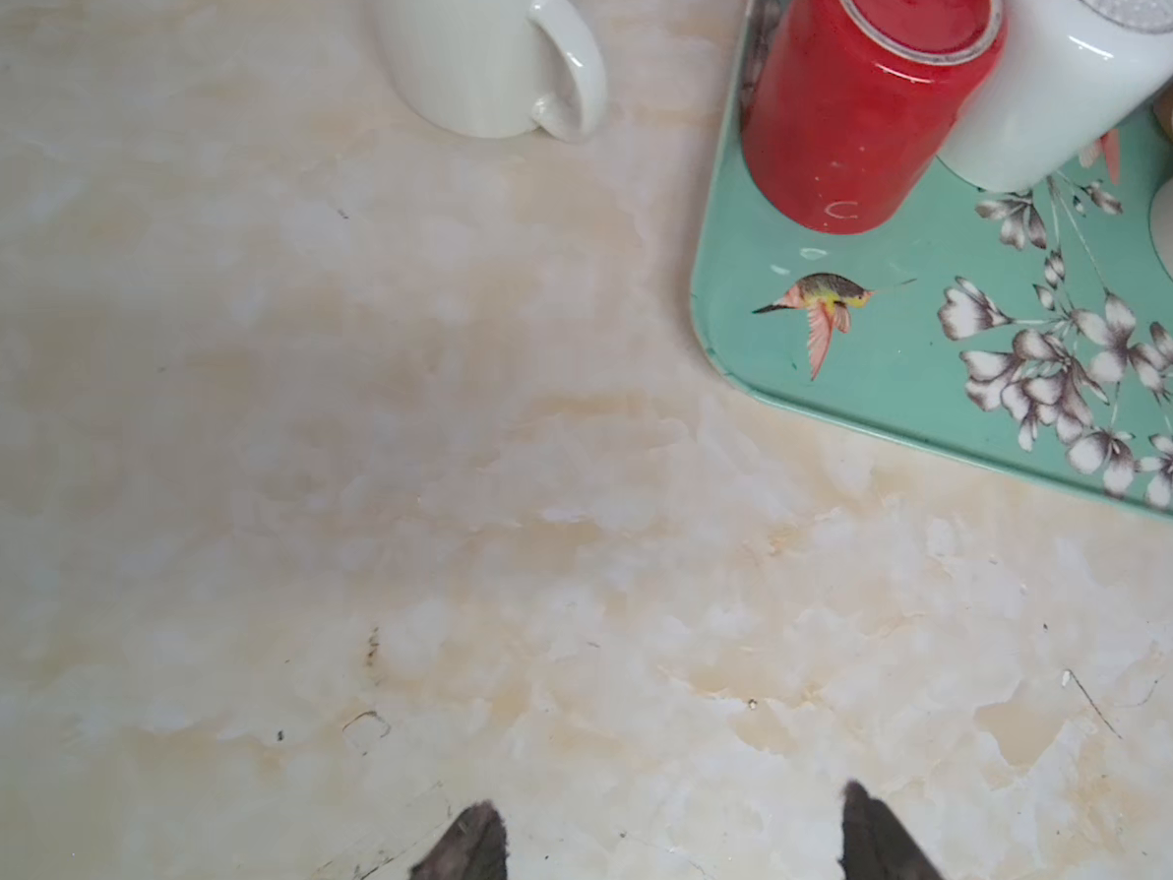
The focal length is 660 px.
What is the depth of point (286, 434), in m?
0.254
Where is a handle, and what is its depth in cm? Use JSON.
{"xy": [569, 123], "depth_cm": 28.0}
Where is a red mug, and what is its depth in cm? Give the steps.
Pixel: (890, 41)
Edge pixels: (778, 33), (960, 110)
Size in the image = sqrt((960 - 778)^2 + (110 - 33)^2) = 198 px
Actual size ≈ 7.7 cm
Depth = focal length * actual size / size in the image = 660 * 7.7 / 198 = 25.7 cm
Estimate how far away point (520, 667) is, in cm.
24.9
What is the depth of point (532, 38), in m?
0.252
